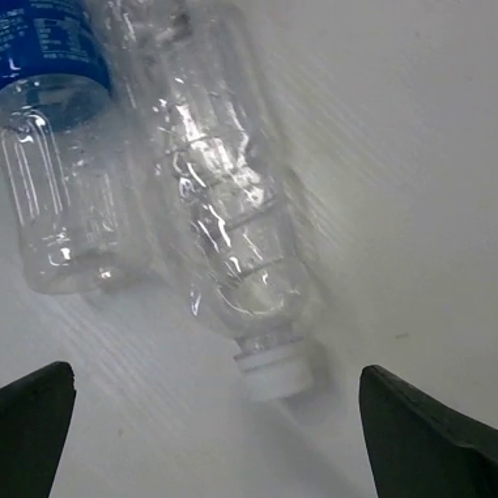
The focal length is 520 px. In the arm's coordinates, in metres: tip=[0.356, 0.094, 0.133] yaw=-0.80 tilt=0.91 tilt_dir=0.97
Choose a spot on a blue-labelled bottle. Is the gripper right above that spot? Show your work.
Blue-labelled bottle: at (41, 71)
Spot straight below the gripper: (262, 357)
Error right in the picture ~ -0.103 m
Error up in the picture ~ 0.131 m
Picture right, in the arm's axes = (cos(yaw), sin(yaw)) = (cos(-0.80), sin(-0.80)) = (0.697, -0.717)
Picture up, in the arm's axes = (-sin(yaw), cos(yaw)) = (0.717, 0.697)
Move = error right * picture right + error up * picture up = -0.103 * (0.697, -0.717) + 0.131 * (0.717, 0.697) = (0.022, 0.165) m
Target = tip + move = (0.356, 0.094) + (0.022, 0.165) = (0.378, 0.259) m
Distance to move = sqrt(0.022**2 + 0.165**2) = 0.166 m
Lined up (within 0.02 m)? 0.166 >= 0.02, so no
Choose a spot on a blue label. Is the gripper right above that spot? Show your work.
Blue label: at (20, 38)
Spot straight below the gripper: (262, 357)
Error right in the picture ~ -0.111 m
Error up in the picture ~ 0.145 m
Picture right, in the arm's axes = (cos(yaw), sin(yaw)) = (cos(-0.80), sin(-0.80)) = (0.697, -0.717)
Picture up, in the arm's axes = (-sin(yaw), cos(yaw)) = (0.717, 0.697)
Move = error right * picture right + error up * picture up = -0.111 * (0.697, -0.717) + 0.145 * (0.717, 0.697) = (0.027, 0.181) m
Target = tip + move = (0.356, 0.094) + (0.027, 0.181) = (0.383, 0.275) m
Distance to move = sqrt(0.027**2 + 0.181**2) = 0.183 m
Lined up (within 0.02 m)? 0.183 >= 0.02, so no
